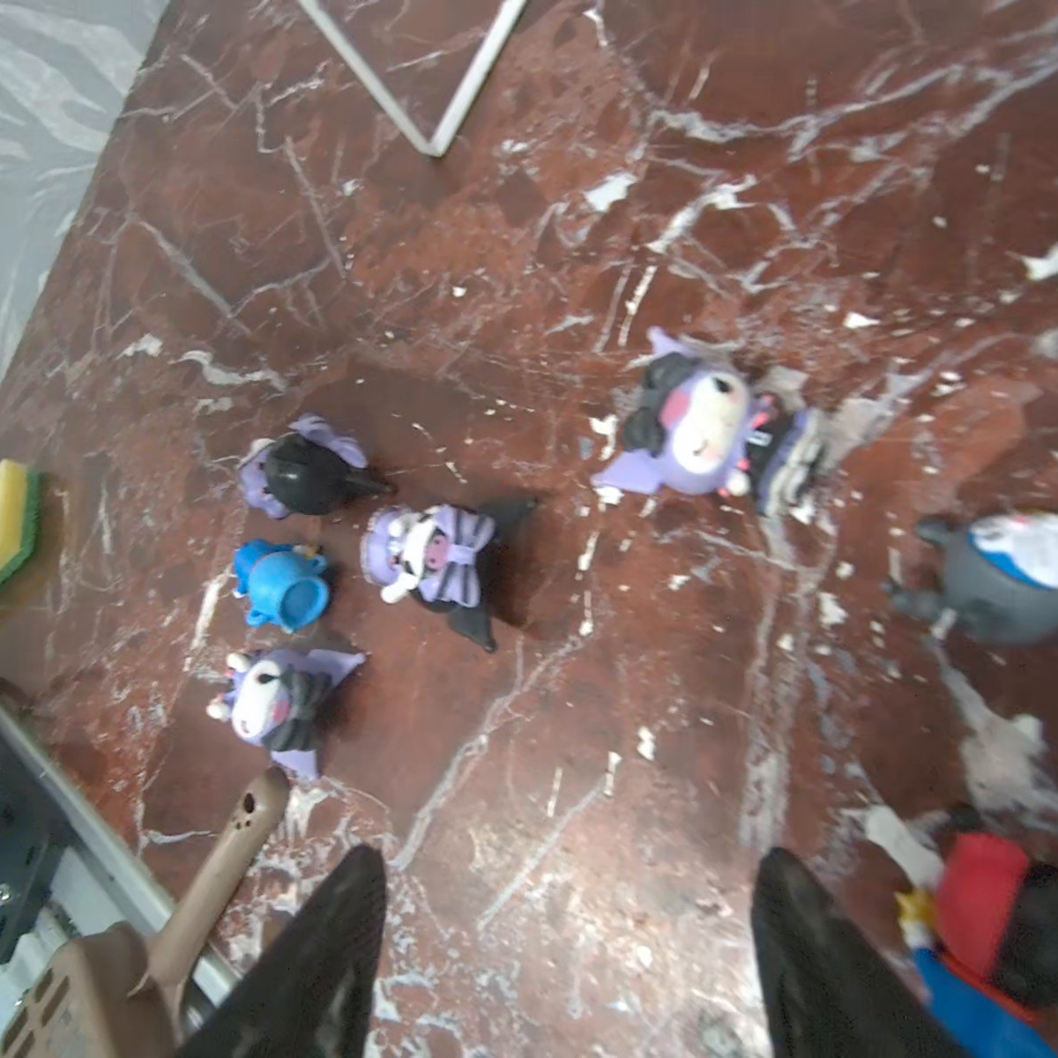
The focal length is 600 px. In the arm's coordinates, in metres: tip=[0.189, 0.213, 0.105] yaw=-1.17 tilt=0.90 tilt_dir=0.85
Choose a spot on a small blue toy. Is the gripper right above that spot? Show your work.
Small blue toy: pixel (279, 575)
Where the gripper would land: (711, 811)
Gap right in the image ≈ -0.167 m
Gap up in the image ≈ 0.083 m
Image right, in the arm's axes = (cos(yaw), sin(yaw)) = (cos(-1.17), sin(-1.17)) = (0.390, -0.921)
Image up, in the arm's axes = (-sin(yaw), cos(yaw)) = (0.921, 0.390)
Move = gap right × image right + gap up × image up = -0.167 × (0.390, -0.921) + 0.083 × (0.921, 0.390) = (0.011, 0.186) m
Target = tip + move = (0.189, 0.213) + (0.011, 0.186) = (0.200, 0.399) m
Length of the move = √(0.011² + 0.186²) = 0.186 m
Lined up (within 0.02 m)? 0.186 ≥ 0.02, so no
